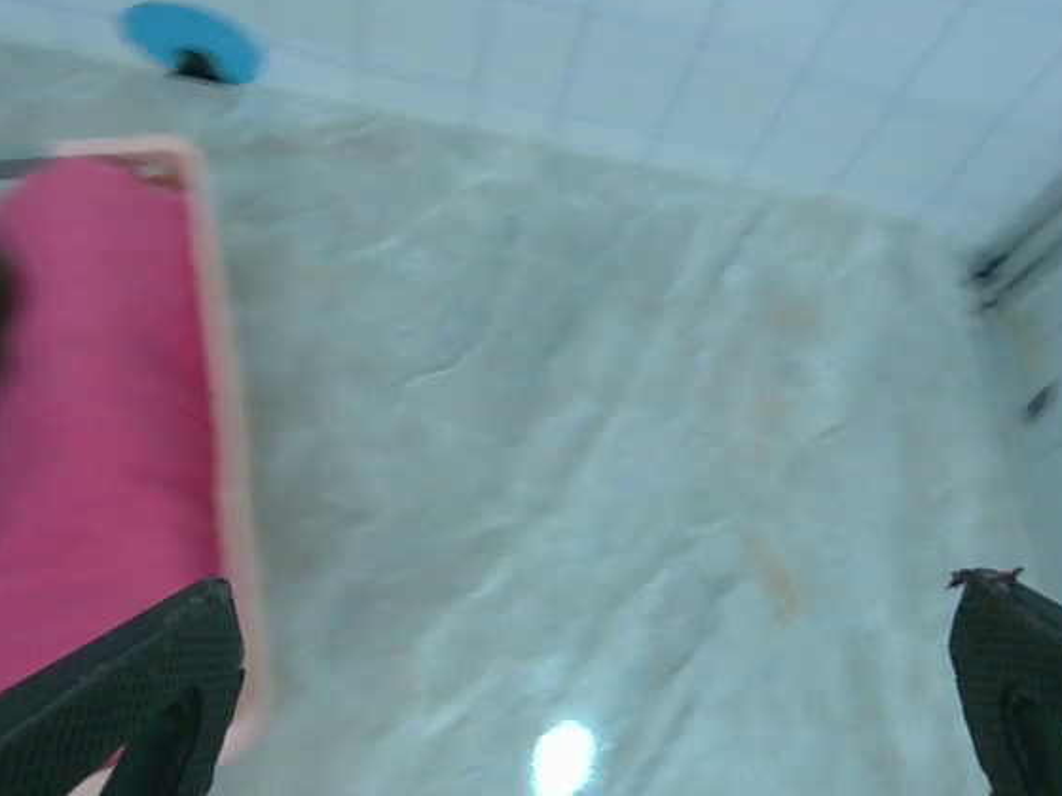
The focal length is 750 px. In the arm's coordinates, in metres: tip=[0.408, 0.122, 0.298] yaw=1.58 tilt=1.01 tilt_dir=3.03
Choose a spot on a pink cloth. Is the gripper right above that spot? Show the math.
Pink cloth: at (80, 417)
Going straight down, the gripper lands at: (474, 743)
Gap right in the picture ≈ -0.164 m
Gap up in the picture ≈ 0.104 m
Picture right, in the arm's axes = (cos(yaw), sin(yaw)) = (cos(1.58), sin(1.58)) = (-0.009, 1.000)
Picture up, in the arm's axes = (-sin(yaw), cos(yaw)) = (-1.000, -0.009)
Move = gap right × picture right + gap up × picture up = -0.164 × (-0.009, 1.000) + 0.104 × (-1.000, -0.009) = (-0.103, -0.165) m
New position = tip + move = (0.408, 0.122) + (-0.103, -0.165) = (0.305, -0.043) m
Distance to move = √((-0.103)² + (-0.165)²) = 0.195 m
Lined up (within 0.02 m)? 0.195 ≥ 0.02, so no
